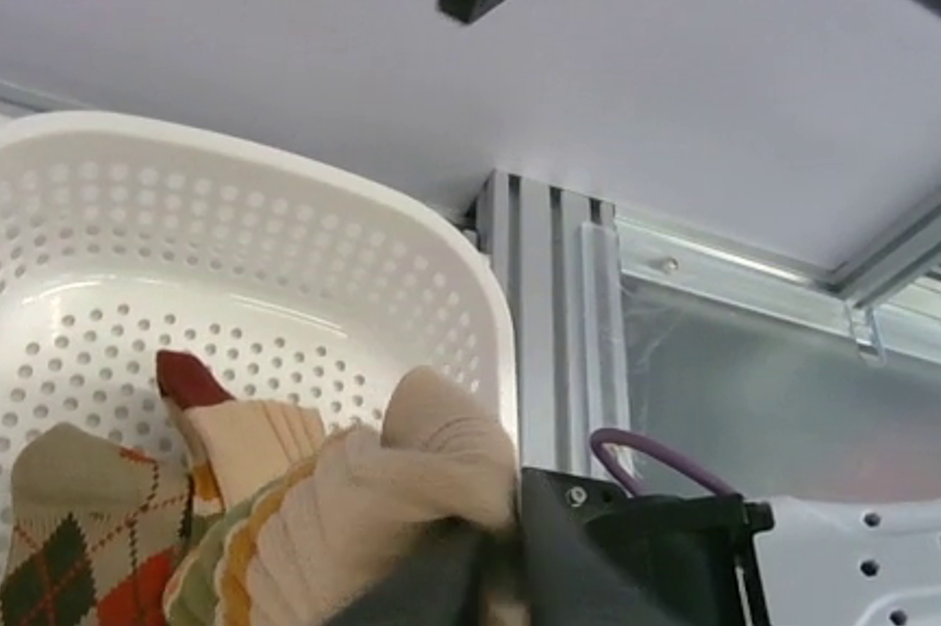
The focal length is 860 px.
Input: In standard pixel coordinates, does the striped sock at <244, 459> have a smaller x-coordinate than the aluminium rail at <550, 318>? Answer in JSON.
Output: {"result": "yes"}
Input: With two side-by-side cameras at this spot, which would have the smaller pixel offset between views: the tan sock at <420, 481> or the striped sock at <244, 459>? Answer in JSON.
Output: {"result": "the striped sock"}
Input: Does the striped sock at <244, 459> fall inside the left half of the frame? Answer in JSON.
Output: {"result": "yes"}
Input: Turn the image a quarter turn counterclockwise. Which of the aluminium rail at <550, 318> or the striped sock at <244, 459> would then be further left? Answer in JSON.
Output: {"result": "the aluminium rail"}
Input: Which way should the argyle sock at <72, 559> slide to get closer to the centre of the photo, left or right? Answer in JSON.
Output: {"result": "right"}
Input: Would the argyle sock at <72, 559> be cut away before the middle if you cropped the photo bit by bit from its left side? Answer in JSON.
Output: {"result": "yes"}
